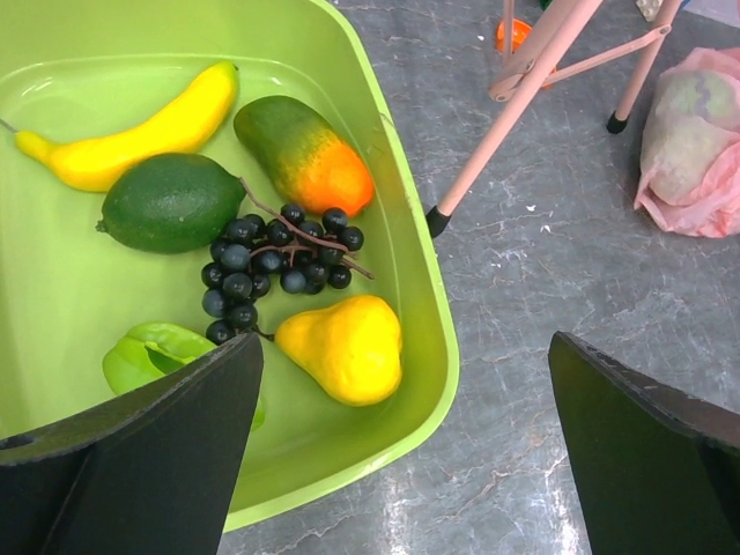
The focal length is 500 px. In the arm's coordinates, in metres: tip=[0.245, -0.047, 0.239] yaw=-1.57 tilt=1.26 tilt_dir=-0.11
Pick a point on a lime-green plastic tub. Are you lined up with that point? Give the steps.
Lime-green plastic tub: at (34, 289)
Spot straight below the gripper: (306, 414)
Error right in the image ≈ -0.180 m
Error up in the image ≈ 0.072 m
Image right, in the arm's axes = (cos(yaw), sin(yaw)) = (cos(-1.57), sin(-1.57)) = (0.001, -1.000)
Image up, in the arm's axes = (-sin(yaw), cos(yaw)) = (1.000, 0.001)
Move = error right × image right + error up × image up = -0.180 × (0.001, -1.000) + 0.072 × (1.000, 0.001) = (0.072, 0.180) m
Goal = tip + move = (0.245, -0.047) + (0.072, 0.180) = (0.317, 0.133) m
Distance to move = √(0.072² + 0.180²) = 0.194 m
Lined up (within 0.02 m)? 0.194 ≥ 0.02, so no
